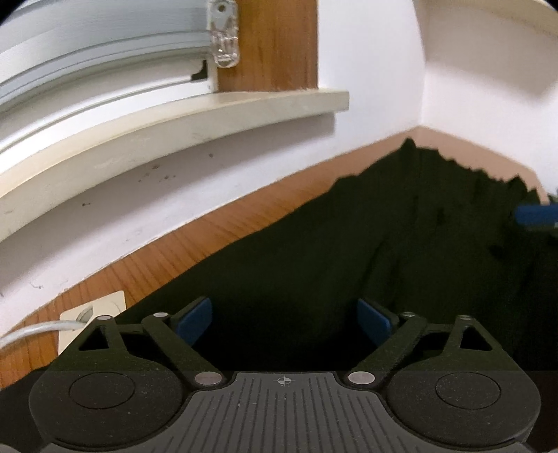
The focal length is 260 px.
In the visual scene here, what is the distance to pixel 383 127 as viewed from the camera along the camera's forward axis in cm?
49.5

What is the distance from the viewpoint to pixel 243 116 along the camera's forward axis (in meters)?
0.20

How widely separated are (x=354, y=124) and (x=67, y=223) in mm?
430

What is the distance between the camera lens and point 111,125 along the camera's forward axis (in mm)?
179

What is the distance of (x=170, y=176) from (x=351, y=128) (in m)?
0.32

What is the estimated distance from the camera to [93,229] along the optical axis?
0.585 feet

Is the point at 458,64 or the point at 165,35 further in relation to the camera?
the point at 458,64

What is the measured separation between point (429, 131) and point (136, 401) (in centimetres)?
79.3

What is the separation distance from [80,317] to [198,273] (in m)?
0.10

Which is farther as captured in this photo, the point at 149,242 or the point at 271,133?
the point at 271,133

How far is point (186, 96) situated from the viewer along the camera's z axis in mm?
271

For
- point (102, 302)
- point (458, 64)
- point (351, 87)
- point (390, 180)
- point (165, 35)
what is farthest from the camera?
point (458, 64)

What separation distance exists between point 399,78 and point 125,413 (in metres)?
0.65

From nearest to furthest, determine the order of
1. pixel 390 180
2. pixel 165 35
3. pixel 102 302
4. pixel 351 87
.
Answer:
pixel 102 302, pixel 165 35, pixel 390 180, pixel 351 87

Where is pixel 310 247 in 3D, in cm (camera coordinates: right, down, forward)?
(2.0, 1.4, 19.6)

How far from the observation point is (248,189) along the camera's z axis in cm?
29.2

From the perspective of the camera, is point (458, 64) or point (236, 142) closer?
point (236, 142)

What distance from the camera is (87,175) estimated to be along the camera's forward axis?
0.421 feet

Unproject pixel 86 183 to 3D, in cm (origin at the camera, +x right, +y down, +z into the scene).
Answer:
(-12.4, -2.9, 12.9)

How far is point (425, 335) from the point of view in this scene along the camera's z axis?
0.08m

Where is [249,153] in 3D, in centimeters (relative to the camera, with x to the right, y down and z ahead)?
(-3.8, -8.3, 27.8)

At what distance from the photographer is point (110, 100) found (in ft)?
0.69

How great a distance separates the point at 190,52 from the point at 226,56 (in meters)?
0.04
